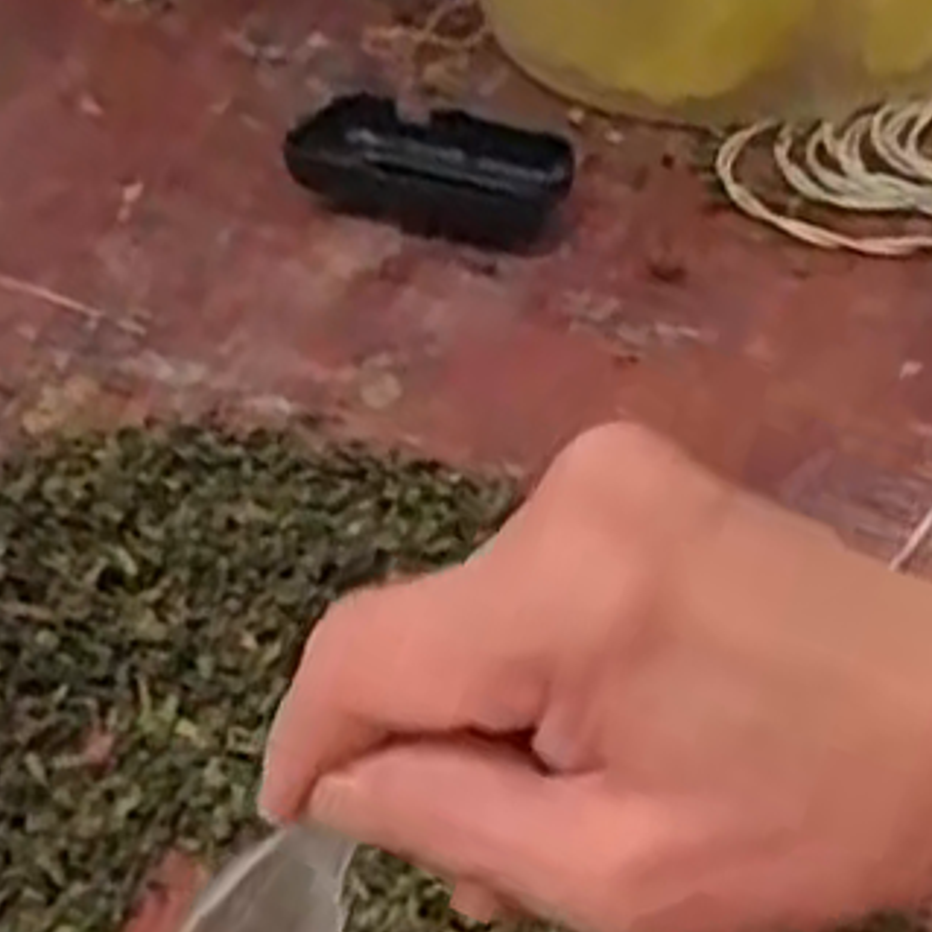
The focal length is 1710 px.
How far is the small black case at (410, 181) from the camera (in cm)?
67.2
